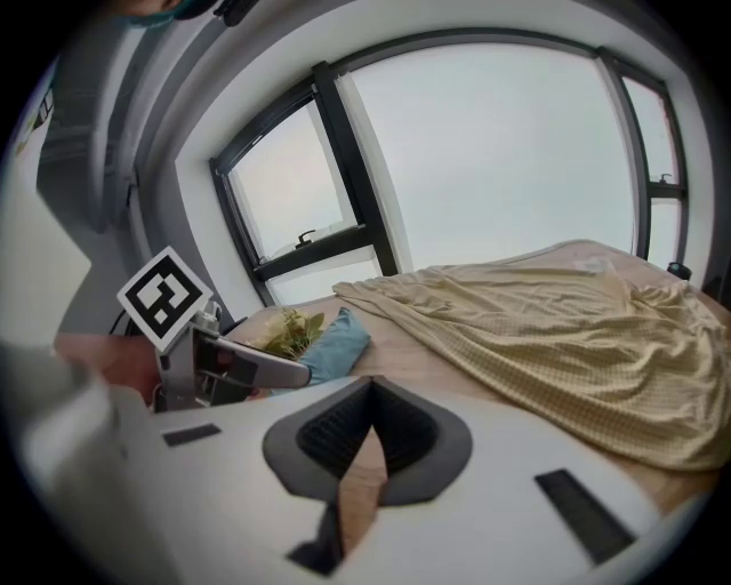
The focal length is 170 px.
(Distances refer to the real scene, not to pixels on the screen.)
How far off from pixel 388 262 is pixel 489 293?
0.534 metres

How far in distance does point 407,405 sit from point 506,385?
0.468 ft

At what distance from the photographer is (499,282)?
12.02 inches

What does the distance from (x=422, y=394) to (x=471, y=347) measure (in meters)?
0.152

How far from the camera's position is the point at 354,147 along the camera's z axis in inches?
23.66

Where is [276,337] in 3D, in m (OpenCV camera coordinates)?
(-0.184, 0.094, 0.310)

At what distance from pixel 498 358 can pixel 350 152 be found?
83.1 cm

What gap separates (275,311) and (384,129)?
0.940 m

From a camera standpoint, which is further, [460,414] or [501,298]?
[501,298]

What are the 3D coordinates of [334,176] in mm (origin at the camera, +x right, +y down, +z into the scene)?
(-179, -561, 753)

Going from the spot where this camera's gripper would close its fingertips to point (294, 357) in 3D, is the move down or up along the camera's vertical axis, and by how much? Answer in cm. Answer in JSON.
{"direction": "down", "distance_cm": 7.5}

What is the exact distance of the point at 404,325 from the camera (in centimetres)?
29.2

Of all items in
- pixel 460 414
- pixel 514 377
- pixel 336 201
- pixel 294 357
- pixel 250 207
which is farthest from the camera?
pixel 250 207

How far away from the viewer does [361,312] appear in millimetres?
408

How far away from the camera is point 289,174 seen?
31.52 inches

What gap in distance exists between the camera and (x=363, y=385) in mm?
93

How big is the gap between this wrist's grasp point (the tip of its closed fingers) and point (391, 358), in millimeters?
149

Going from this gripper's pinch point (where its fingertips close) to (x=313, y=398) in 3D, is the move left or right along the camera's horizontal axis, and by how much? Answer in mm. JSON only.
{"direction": "left", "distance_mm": 21}

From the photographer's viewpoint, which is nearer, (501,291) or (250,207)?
(501,291)

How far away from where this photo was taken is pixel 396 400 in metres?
0.080

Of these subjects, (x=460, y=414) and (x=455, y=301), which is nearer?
(x=460, y=414)

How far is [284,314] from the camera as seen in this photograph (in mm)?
337

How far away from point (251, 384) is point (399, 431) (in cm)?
13.3

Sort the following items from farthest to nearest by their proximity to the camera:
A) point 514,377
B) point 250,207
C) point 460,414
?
point 250,207 → point 514,377 → point 460,414

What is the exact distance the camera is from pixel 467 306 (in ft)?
0.912

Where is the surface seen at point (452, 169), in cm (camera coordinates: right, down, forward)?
(36.0, -52.5, 61.9)

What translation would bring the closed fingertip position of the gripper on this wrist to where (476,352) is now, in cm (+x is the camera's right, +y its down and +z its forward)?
(13.5, 2.2, 7.5)
